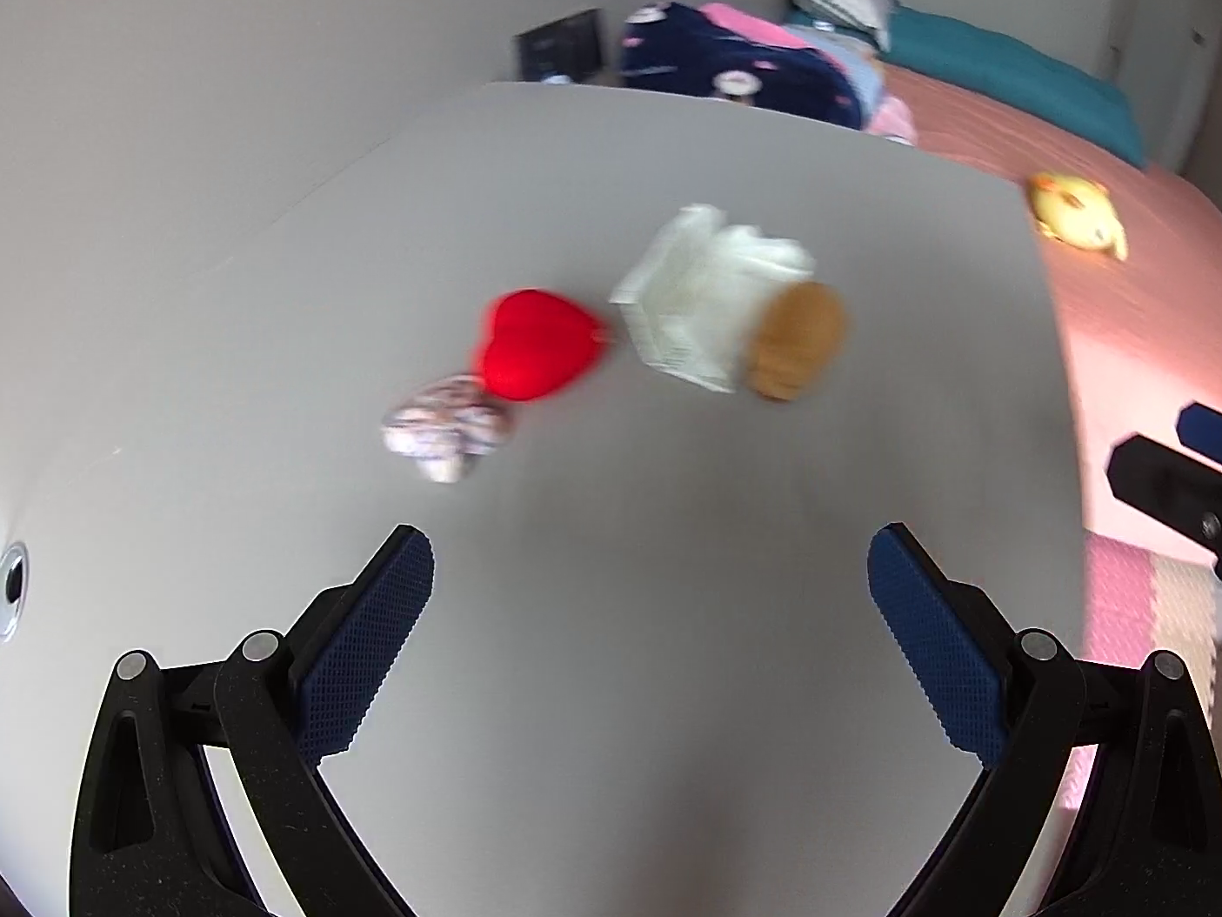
Looking at the red heart, how wide is it? (Unit: millimeters)

Approx. 41 millimeters

Which would the camera see as farther away: the red heart or the yellow plush toy?

The yellow plush toy

Can you measure the yellow plush toy at (1073, 210) to the red heart at (542, 344)? (Unit: millimeters)

Approx. 1048 millimeters

